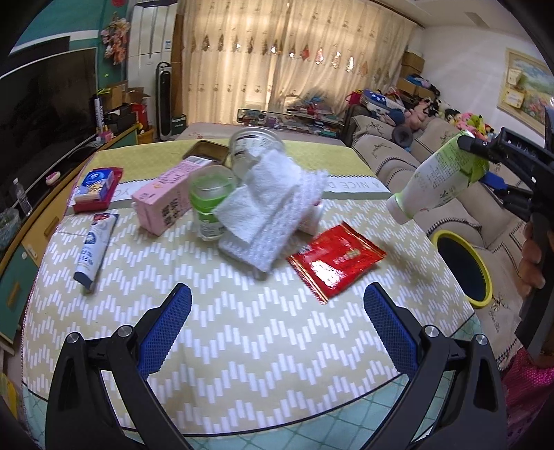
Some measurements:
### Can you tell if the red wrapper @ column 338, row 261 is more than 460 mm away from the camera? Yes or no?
no

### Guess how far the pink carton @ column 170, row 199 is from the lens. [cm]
It's 22.8 cm away.

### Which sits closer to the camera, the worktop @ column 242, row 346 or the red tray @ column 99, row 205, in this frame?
The closer one is the worktop.

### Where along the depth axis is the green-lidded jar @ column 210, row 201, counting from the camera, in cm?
The green-lidded jar @ column 210, row 201 sits about 20.7 cm away.

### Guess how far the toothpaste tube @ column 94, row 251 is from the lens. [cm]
16.7 cm, roughly.

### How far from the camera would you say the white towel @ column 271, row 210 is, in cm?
The depth is 19.7 cm.

